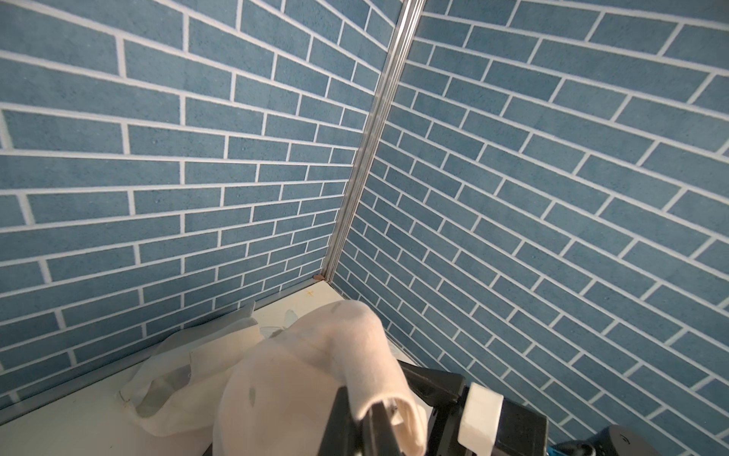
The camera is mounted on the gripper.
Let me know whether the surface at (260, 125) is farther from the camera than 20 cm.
Yes

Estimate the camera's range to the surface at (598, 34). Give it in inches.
It's roughly 15.5 in from the lens.

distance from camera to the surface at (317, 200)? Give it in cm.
It's roughly 65.4 cm from the lens.

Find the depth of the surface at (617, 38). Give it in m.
I'd say 0.384 m.

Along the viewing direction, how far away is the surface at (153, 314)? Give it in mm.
Roughly 469 mm from the viewpoint.

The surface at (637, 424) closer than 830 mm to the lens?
Yes

